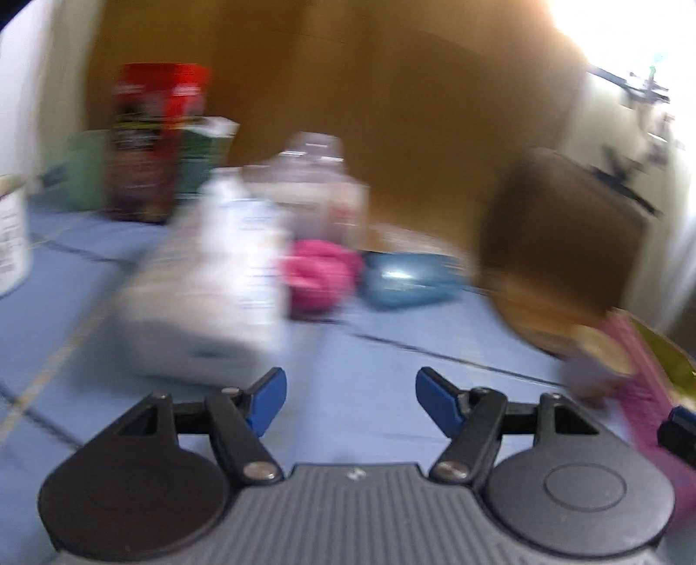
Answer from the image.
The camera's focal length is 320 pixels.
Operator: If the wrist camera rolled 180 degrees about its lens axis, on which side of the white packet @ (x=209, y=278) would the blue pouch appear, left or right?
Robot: left
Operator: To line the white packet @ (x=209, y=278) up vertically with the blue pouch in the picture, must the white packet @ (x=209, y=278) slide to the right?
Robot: yes
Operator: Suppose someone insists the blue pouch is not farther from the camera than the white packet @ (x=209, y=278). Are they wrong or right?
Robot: wrong
